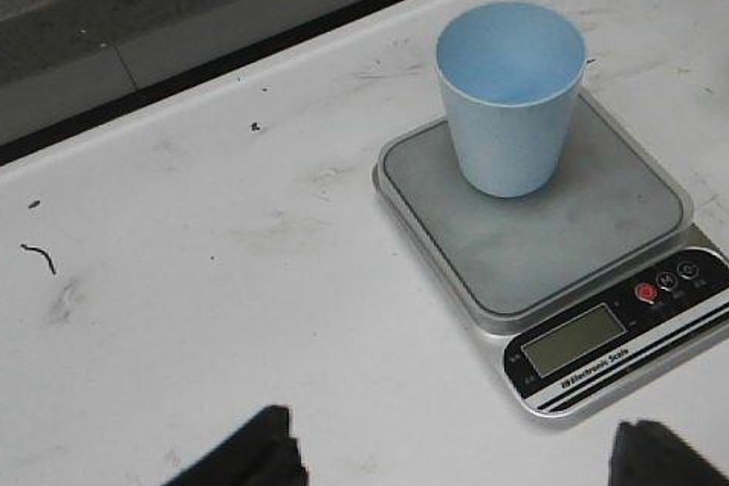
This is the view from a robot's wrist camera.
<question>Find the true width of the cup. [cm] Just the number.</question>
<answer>6.3</answer>
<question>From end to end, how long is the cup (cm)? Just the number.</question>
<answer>10.0</answer>
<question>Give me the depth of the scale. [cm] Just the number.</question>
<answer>39.9</answer>
